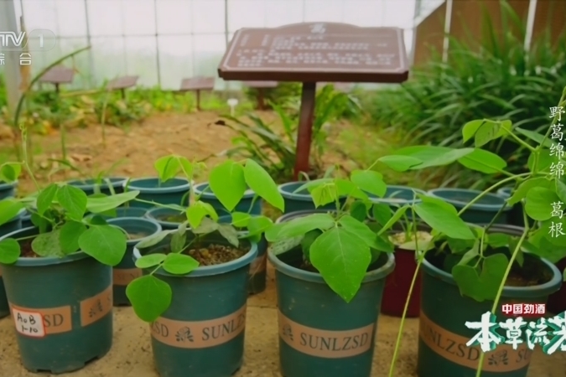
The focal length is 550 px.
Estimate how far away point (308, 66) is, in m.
1.240
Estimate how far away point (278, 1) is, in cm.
103.0
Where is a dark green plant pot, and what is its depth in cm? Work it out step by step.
Pixel: (127, 261)
Edge pixels: (117, 305), (140, 208)
Size in pixels = √((140 - 117)² + (305 - 208)²) = 100 px
True size ≈ 19.5 cm
Depth = focal length · true size / size in pixels = 550 · 19.5 / 100 = 107.2 cm
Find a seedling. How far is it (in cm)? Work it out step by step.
Pixel: (198, 229)
Edge pixels: (132, 305), (258, 164)
Size in pixels = √((258 - 132)² + (305 - 164)²) = 189 px
True size ≈ 26.2 cm
Depth = focal length · true size / size in pixels = 550 · 26.2 / 189 = 76.2 cm
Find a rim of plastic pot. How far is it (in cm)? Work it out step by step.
Pixel: (509, 289)
Edge pixels: (422, 262), (561, 279)
Size in pixels = √((561 - 422)² + (279 - 262)²) = 140 px
True size ≈ 18.8 cm
Depth = focal length · true size / size in pixels = 550 · 18.8 / 140 = 73.9 cm
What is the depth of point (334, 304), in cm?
76.4
